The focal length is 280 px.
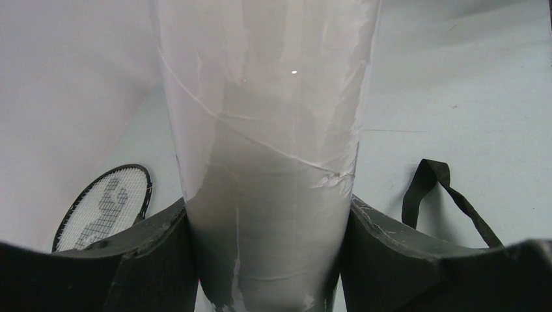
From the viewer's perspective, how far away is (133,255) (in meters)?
0.064

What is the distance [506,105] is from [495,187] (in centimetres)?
8.2

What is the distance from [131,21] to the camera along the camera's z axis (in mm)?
649

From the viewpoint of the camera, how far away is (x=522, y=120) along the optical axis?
0.230 meters

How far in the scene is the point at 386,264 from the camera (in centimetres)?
7.5

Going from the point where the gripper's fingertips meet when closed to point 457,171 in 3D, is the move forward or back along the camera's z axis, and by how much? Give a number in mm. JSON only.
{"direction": "forward", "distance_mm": 84}

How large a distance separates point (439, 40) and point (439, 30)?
1.9 cm

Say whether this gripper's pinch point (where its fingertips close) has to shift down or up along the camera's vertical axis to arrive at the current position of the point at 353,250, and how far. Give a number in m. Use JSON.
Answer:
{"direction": "down", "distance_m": 0.017}

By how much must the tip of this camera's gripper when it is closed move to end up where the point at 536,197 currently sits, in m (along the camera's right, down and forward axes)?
(0.187, 0.011, 0.049)

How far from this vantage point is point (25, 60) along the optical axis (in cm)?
50.2

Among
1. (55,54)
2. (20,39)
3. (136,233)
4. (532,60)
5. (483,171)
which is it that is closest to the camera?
(136,233)

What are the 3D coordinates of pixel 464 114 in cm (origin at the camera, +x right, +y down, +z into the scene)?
(17.3, -4.0, 25.8)

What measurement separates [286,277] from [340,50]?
65mm

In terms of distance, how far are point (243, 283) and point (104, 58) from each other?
68.6 centimetres

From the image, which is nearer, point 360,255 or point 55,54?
point 360,255

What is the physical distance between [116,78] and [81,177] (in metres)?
0.231

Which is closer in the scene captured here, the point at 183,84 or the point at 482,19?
the point at 183,84

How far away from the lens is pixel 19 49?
0.497m

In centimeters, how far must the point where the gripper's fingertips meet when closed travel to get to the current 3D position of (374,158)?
16.4

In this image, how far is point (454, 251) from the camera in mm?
60

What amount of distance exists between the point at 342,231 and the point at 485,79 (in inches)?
10.43

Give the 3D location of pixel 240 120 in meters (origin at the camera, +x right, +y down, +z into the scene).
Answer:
(-0.008, -0.008, 0.063)

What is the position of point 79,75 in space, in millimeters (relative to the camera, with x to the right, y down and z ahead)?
(-408, -167, 570)

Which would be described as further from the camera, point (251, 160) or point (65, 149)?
point (65, 149)

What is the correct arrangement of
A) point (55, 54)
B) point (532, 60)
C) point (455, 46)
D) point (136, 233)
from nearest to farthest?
point (136, 233) → point (532, 60) → point (455, 46) → point (55, 54)

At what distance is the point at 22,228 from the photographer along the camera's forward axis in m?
0.506

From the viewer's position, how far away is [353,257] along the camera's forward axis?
0.106m
